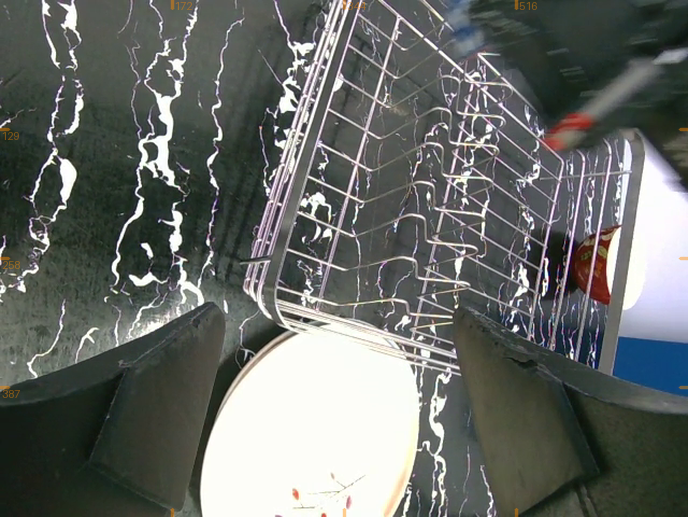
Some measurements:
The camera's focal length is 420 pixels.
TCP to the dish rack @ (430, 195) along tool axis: 26 centimetres
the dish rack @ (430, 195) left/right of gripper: right
